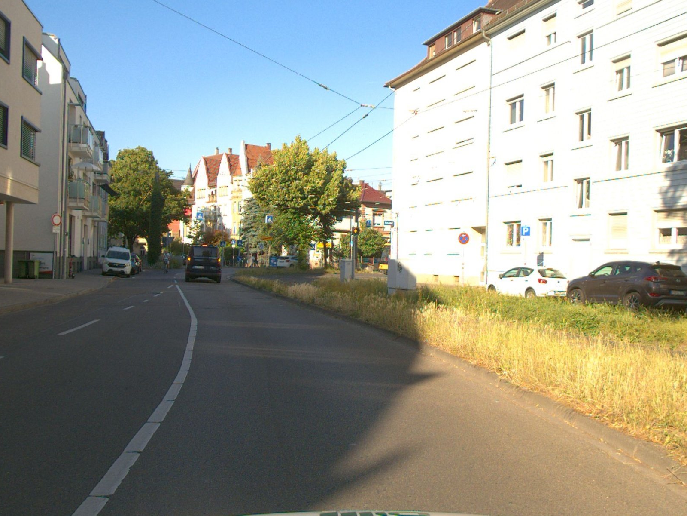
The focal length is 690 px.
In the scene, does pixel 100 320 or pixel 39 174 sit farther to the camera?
pixel 39 174

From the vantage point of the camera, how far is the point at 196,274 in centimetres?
3799

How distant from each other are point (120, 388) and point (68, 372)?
1.51m

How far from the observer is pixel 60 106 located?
35560mm

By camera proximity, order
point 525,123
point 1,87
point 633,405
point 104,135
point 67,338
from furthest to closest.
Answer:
1. point 104,135
2. point 525,123
3. point 1,87
4. point 67,338
5. point 633,405

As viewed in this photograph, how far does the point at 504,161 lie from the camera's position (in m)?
36.2

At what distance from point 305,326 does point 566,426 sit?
9.47 meters

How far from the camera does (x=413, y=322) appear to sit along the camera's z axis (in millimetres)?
12938

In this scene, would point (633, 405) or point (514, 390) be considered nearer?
point (633, 405)

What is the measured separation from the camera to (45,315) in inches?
718

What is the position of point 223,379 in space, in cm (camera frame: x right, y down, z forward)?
(-153, 147, 882)

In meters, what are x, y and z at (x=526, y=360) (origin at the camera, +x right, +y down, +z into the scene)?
(2.18, 1.17, 8.30)

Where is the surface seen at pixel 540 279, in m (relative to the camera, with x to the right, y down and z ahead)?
(7.47, 0.76, 26.34)

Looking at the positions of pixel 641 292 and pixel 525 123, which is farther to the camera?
pixel 525 123

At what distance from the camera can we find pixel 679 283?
2117cm

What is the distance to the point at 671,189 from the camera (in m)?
25.9

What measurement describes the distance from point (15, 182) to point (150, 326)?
14701 millimetres

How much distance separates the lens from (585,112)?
3083cm

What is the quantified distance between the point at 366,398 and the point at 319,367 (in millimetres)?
2132

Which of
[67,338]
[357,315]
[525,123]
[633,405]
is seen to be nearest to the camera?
[633,405]

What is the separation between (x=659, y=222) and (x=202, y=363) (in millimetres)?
22021

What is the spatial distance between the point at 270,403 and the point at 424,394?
1.74 m

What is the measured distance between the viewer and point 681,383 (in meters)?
7.32
